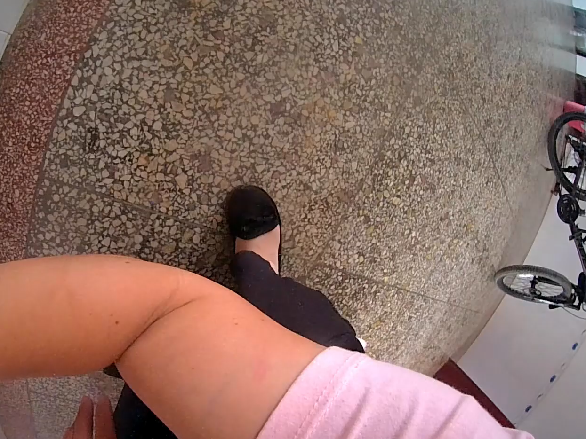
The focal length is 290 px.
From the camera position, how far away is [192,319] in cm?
12.7

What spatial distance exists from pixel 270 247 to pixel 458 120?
679mm

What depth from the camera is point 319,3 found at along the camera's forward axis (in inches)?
16.63

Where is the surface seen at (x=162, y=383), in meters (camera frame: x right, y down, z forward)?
(-0.055, 0.072, 0.103)

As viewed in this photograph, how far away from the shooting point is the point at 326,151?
1.817 feet

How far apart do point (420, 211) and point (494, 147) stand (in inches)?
19.86

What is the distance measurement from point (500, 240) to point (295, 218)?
55.11 inches

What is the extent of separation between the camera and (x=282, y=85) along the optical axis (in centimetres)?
46.2

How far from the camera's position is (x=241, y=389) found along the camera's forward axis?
0.101 metres

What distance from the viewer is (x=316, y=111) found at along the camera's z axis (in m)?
0.513

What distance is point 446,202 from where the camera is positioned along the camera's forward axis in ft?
2.782

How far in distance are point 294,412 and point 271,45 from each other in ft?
1.618

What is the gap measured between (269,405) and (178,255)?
1.454ft

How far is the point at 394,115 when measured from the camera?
60.5 centimetres

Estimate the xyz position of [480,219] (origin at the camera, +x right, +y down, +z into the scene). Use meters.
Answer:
(0.803, -0.014, 1.051)

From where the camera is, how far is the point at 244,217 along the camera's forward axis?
0.479 m

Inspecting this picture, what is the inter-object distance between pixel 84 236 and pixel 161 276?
14.73 inches

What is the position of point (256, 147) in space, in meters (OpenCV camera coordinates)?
(-0.060, -0.124, 0.487)
